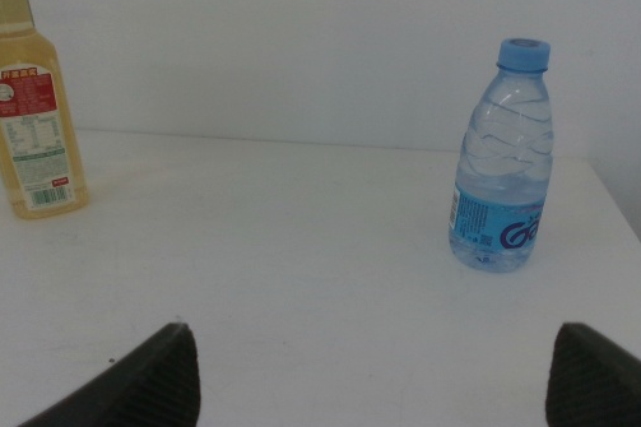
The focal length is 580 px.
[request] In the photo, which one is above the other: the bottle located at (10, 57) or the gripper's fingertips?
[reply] The bottle located at (10, 57) appears above the gripper's fingertips in the photo.
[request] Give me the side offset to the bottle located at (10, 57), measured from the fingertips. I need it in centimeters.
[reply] Estimate: 24.6 centimeters left.
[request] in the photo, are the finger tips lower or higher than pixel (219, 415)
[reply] The finger tips are higher in the photo.
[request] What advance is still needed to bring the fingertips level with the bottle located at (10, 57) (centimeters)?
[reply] 32.4 centimeters forward.
